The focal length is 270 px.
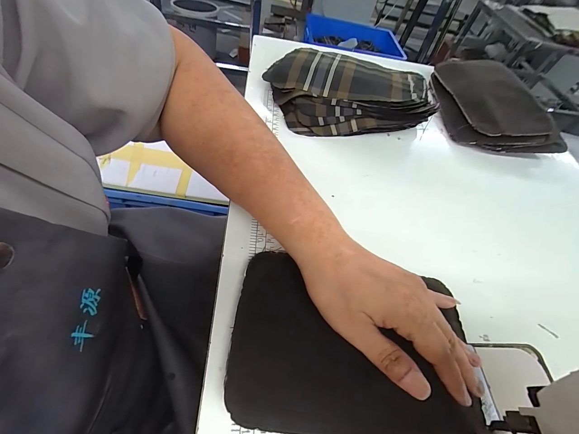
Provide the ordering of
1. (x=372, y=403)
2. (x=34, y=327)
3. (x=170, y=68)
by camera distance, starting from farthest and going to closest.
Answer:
(x=170, y=68)
(x=372, y=403)
(x=34, y=327)

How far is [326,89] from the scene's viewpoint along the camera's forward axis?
0.360 meters

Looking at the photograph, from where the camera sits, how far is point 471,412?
0.669 ft

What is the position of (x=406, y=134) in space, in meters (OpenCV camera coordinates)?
(0.172, -0.120, 0.397)

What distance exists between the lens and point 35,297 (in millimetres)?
151

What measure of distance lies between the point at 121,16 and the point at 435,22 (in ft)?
9.004

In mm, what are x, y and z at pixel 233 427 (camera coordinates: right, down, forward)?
(-37, 139, 180)

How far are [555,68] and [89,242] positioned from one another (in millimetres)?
2964

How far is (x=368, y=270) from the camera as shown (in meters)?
0.203

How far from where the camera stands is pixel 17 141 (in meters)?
0.153

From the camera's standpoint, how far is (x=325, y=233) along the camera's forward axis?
0.212m

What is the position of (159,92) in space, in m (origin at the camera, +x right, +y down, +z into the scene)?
(-0.111, -0.107, 0.232)

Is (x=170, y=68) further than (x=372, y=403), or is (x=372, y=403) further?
(x=170, y=68)

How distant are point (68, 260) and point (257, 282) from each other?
12.9 centimetres

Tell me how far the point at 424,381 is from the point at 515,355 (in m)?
0.125

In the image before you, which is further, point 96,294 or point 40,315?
point 96,294

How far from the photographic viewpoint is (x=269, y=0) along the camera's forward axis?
2318mm

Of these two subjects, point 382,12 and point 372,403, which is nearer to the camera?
point 372,403

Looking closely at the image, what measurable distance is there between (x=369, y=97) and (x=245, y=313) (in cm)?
29.8

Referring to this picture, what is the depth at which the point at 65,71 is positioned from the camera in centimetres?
16.6

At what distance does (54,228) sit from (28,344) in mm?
64

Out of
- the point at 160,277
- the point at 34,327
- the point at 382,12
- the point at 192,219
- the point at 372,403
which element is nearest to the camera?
the point at 34,327

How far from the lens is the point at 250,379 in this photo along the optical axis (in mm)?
189
